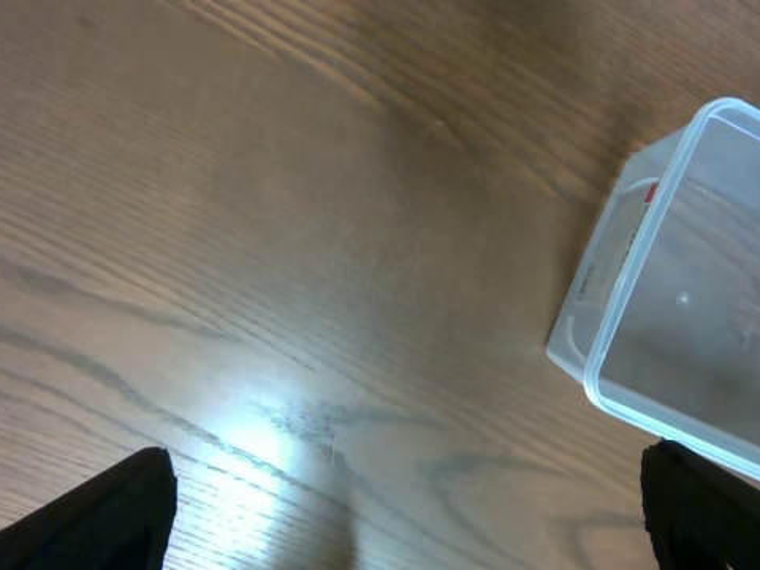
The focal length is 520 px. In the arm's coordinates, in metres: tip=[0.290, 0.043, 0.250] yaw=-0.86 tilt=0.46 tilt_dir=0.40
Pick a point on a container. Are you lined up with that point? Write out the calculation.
Container: pixel (741, 334)
Going straight down, the gripper lands at: (368, 326)
Error right in the picture ≈ 0.281 m
Error up in the picture ≈ -0.009 m
Picture right, in the arm's axes = (cos(yaw), sin(yaw)) = (cos(-0.86), sin(-0.86)) = (0.652, -0.758)
Picture up, in the arm's axes = (-sin(yaw), cos(yaw)) = (0.758, 0.652)
Move = error right * picture right + error up * picture up = 0.281 * (0.652, -0.758) + (-0.009) * (0.758, 0.652) = (0.176, -0.219) m
Goal = tip + move = (0.290, 0.043) + (0.176, -0.219) = (0.466, -0.176) m
Length of the move = sqrt(0.176^2 + (-0.219)^2) = 0.281 m
Lined up (within 0.02 m)? 0.281 >= 0.02, so no
